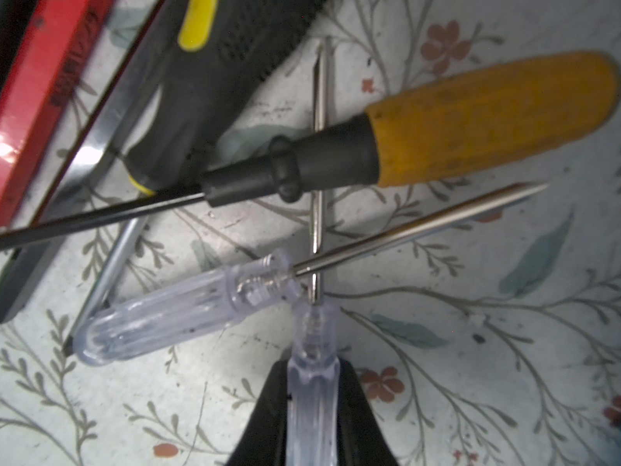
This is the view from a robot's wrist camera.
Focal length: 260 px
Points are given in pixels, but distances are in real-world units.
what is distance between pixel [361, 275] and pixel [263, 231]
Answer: Approximately 3.5 cm.
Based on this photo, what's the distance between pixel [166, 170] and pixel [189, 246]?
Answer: Approximately 2.8 cm.
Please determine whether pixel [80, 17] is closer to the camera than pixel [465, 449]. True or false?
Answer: True.
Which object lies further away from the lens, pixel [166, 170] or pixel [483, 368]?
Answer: Pixel [483, 368].
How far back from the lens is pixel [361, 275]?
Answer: Approximately 8.8 cm.
